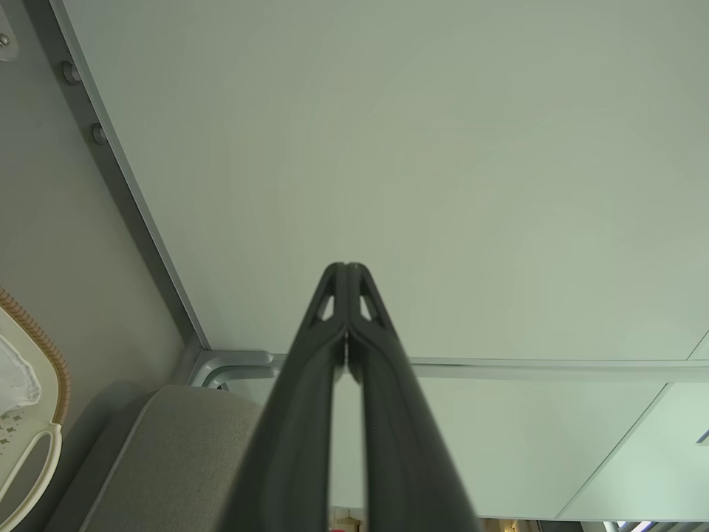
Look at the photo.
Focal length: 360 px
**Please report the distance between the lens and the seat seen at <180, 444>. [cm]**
56.3

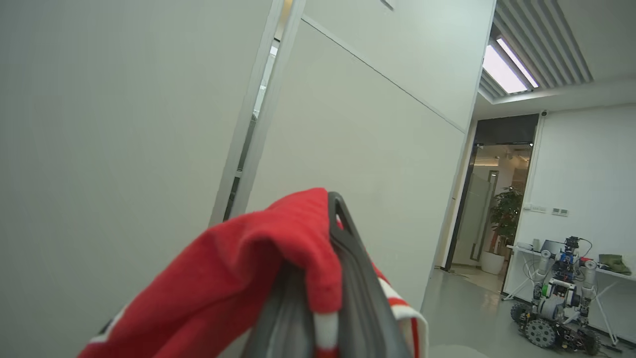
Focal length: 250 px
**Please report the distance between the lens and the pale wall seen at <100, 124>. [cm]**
49.7

